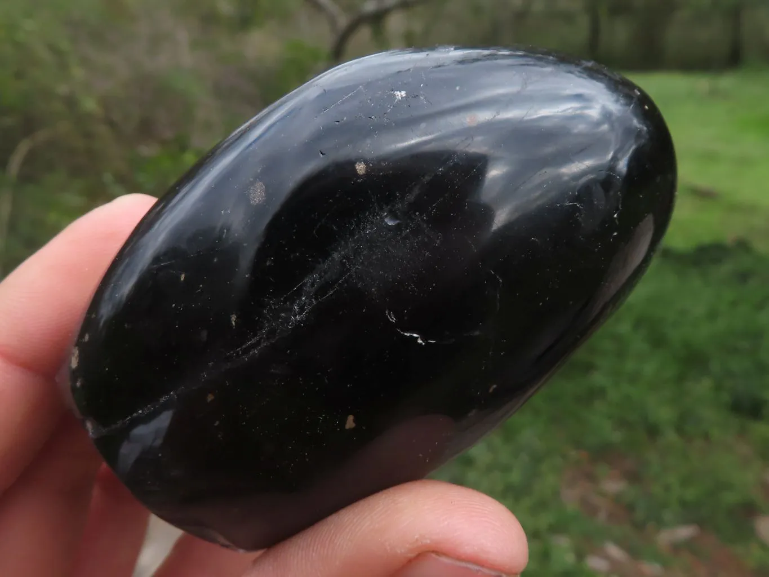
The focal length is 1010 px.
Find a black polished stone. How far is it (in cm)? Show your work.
Location: (365, 284)
Edge pixels: (107, 455), (647, 99)
Size in pixels = √((647 - 107)² + (455 - 99)²) = 647 px
True size ≈ 8.2 cm
Distance from the camera = focal length × true size / size in pixels = 1010 × 8.2 / 647 = 12.8 cm
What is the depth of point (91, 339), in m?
0.133
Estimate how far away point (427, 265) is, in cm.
12.5
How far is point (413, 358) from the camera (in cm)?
12.7
